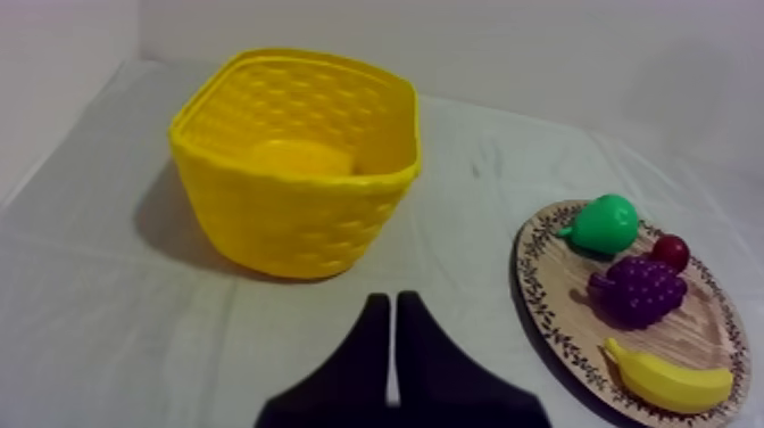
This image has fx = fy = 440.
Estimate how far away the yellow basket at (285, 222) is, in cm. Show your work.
Physical size ≈ 17.6 cm
Edge pixels: (176, 164), (421, 164)
Size in pixels = 421 - 176 = 245 px
Distance = focal length × physical size / size in pixels = 440 × 17.6 / 245 = 31.6 cm
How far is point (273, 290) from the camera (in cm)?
34.7
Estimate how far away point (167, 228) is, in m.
0.37
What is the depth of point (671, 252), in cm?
43.2
